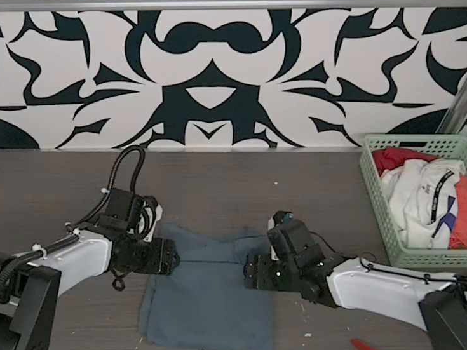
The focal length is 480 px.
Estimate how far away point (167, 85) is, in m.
1.116
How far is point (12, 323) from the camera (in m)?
0.510
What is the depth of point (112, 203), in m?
0.808
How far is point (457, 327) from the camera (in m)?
0.490
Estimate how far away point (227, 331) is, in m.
0.899
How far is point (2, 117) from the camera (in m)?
1.207
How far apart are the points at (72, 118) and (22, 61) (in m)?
0.181
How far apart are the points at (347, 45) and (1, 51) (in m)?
0.759
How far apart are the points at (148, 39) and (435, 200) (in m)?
0.700
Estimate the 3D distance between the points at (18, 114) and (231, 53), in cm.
54.3
